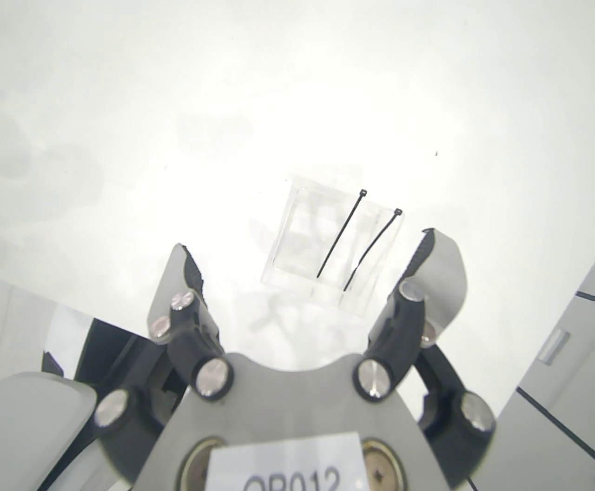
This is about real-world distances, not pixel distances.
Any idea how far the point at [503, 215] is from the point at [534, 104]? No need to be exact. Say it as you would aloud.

one hundred one millimetres

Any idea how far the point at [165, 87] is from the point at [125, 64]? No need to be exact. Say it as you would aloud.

forty-two millimetres

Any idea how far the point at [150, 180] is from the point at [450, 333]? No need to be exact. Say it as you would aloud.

three hundred thirty-eight millimetres

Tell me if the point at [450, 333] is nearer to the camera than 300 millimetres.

yes

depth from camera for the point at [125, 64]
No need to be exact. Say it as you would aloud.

one hundred ninety-one millimetres

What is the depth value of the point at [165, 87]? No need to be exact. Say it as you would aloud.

one hundred ninety-three millimetres

